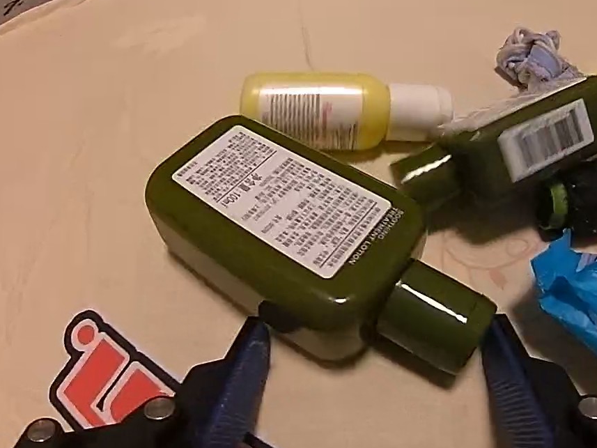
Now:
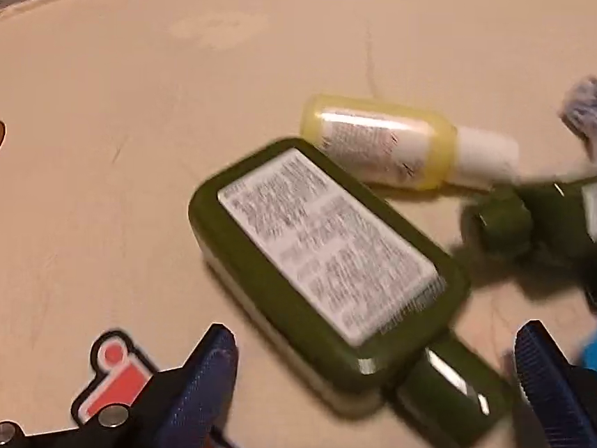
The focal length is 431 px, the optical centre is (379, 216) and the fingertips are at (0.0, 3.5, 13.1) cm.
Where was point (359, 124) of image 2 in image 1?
[294, 94]
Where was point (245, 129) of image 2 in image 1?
[193, 120]
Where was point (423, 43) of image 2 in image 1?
[358, 22]
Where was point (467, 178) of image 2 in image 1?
[402, 132]
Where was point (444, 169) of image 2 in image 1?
[380, 127]
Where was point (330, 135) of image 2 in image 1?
[268, 109]
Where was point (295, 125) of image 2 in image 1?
[236, 105]
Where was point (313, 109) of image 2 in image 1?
[250, 88]
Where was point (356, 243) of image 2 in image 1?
[312, 194]
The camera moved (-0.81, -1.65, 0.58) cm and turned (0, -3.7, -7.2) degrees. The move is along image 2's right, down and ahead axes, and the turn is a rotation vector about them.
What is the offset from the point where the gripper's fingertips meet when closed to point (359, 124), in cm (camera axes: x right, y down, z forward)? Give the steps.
Match in image 1: (294, 94)
Lens distortion: too large to triangulate
Estimated depth ≈ 15.0 cm
Right of the camera = (x − centre x) × depth / focal length = (359 − 379) × 15.0 / 431 = -0.7 cm
Down from the camera = (y − centre y) × depth / focal length = (124 − 216) × 15.0 / 431 = -3.2 cm
From the fingertips = (right, down, depth) − fingertips = (-0.7, -3.2, 15.0) − (0.0, 3.5, 13.1) = (-0.7, -6.7, 1.9) cm
Between the fingers? no
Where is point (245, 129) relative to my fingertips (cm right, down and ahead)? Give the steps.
Match in image 1: (193, 120)
Lens distortion: too large to triangulate
Estimated depth ≈ 18.2 cm
Right of the camera ≈ -5.9 cm
Down from the camera ≈ -3.8 cm
From the fingertips = (right, down, depth) − fingertips = (-5.9, -3.8, 18.2) − (0.0, 3.5, 13.1) = (-5.9, -7.3, 5.1) cm
Between the fingers? no
